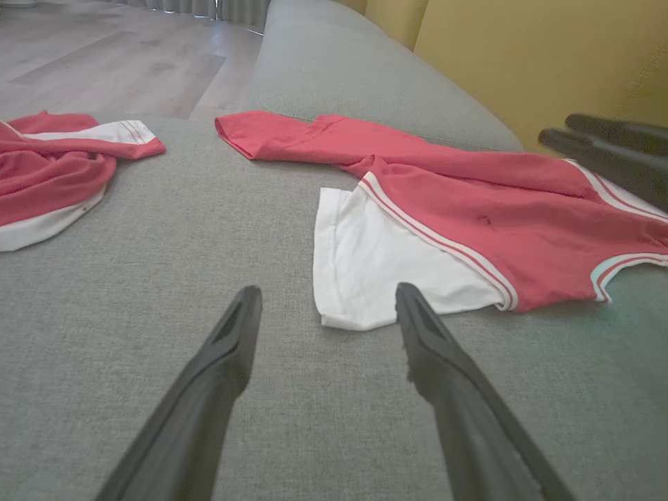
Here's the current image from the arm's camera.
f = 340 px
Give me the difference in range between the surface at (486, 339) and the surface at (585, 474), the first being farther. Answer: 1.8 inches
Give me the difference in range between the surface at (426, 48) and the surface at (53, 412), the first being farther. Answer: 47.2 inches
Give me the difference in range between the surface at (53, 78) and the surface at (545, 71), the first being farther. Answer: 25.9 inches
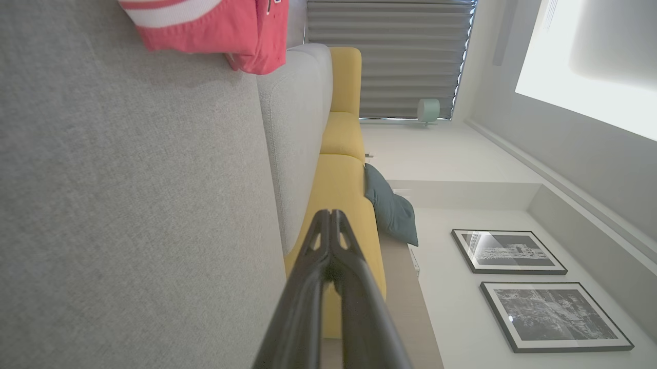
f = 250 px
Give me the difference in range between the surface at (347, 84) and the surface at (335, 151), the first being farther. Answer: 33.5 inches
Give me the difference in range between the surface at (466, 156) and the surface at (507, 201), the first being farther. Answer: 15.2 inches
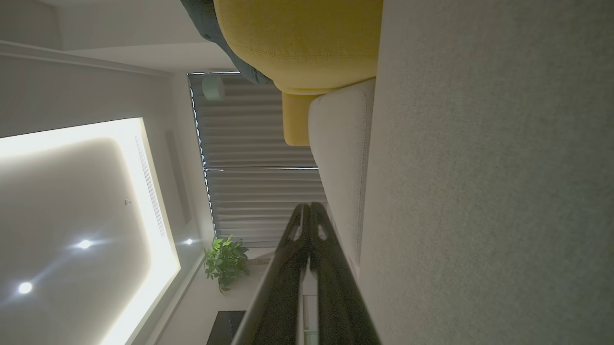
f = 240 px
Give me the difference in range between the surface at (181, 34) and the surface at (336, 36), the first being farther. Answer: 44.3 inches
